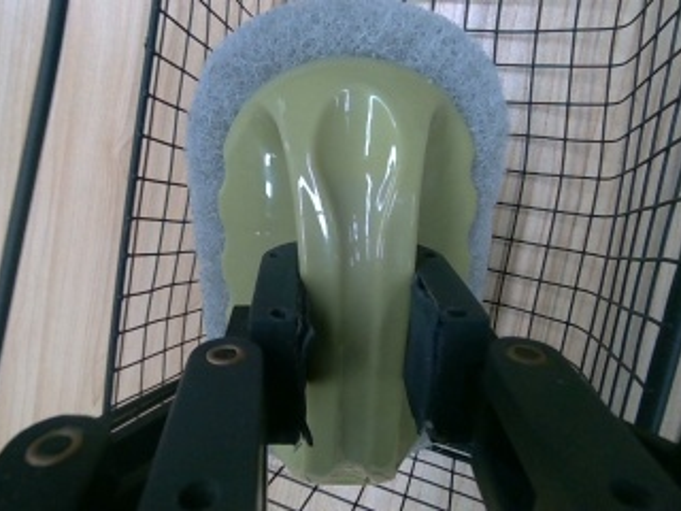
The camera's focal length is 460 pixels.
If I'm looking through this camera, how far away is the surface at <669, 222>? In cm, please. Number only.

15.9

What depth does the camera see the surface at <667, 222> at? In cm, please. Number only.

15.9

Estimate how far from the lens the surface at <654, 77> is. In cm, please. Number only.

16.9

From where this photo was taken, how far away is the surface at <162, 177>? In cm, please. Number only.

23.1

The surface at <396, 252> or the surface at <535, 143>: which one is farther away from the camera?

surface at <535, 143>

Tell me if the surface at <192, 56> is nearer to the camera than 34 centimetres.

Yes

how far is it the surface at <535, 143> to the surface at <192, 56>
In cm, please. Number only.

16.3

